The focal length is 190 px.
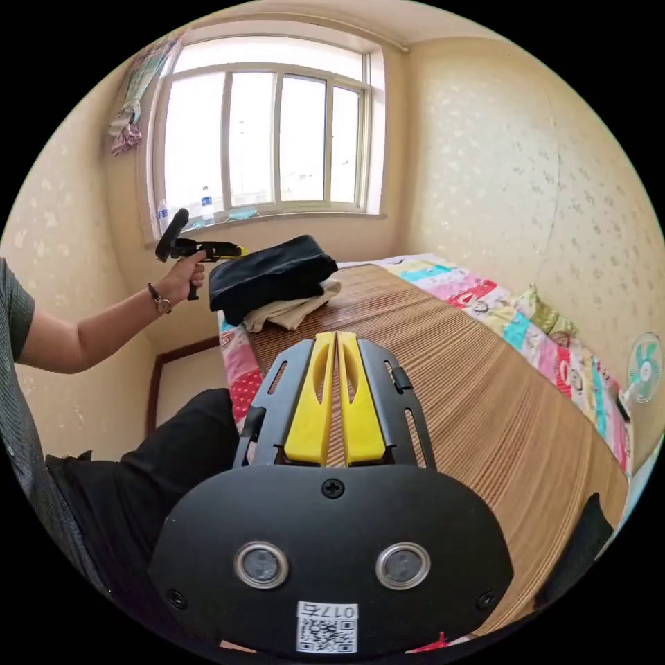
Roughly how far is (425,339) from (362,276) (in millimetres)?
651

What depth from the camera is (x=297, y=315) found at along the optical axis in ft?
2.558

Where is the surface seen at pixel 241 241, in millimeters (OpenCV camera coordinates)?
(-786, -845, 1455)

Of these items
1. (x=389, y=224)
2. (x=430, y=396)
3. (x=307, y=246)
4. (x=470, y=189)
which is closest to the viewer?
(x=430, y=396)

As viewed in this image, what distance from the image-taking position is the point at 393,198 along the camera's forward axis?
185.3 centimetres

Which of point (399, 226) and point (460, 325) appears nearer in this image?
point (460, 325)

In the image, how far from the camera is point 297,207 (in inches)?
64.72

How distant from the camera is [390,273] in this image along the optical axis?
1.305 m

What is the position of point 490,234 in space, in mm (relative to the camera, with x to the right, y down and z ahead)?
(1407, -938, 1254)

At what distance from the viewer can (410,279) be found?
4.129ft

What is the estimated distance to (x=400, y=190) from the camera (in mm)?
1818

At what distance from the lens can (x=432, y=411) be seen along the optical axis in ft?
1.681

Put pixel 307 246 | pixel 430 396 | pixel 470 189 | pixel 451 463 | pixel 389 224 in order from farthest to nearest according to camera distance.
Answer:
1. pixel 389 224
2. pixel 470 189
3. pixel 307 246
4. pixel 430 396
5. pixel 451 463

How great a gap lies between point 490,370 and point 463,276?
1145 millimetres

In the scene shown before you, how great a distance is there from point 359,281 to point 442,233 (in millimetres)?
1314

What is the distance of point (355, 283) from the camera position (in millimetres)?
1149

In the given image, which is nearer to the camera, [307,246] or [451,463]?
[451,463]

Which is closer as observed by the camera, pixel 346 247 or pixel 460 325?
pixel 460 325

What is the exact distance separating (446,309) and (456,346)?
0.314 meters

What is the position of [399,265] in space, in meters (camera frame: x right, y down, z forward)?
(0.541, -0.599, 1.466)

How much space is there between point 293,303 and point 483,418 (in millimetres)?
801

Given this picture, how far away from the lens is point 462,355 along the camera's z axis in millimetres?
702

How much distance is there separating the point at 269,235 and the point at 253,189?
496mm
